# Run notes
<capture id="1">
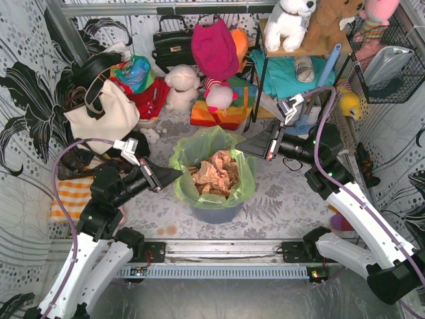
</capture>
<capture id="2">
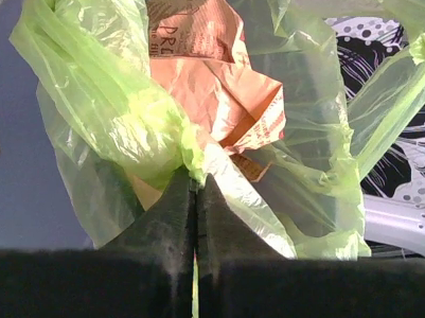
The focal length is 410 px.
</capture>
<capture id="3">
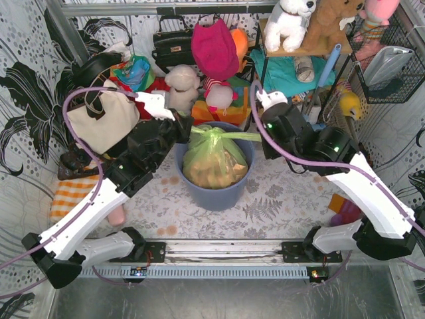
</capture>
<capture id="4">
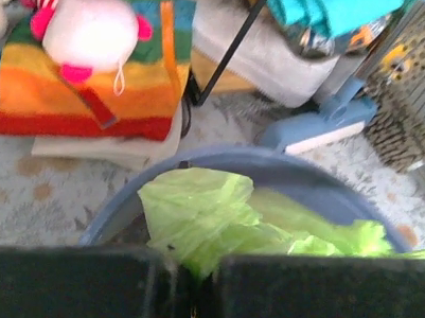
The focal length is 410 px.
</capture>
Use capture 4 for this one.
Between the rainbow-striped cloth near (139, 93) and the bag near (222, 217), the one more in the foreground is the bag.
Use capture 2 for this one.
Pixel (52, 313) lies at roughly 3.2 cm from the camera.
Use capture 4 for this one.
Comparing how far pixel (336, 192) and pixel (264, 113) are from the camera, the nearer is pixel (336, 192).
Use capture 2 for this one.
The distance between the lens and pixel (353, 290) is 3.4 cm.
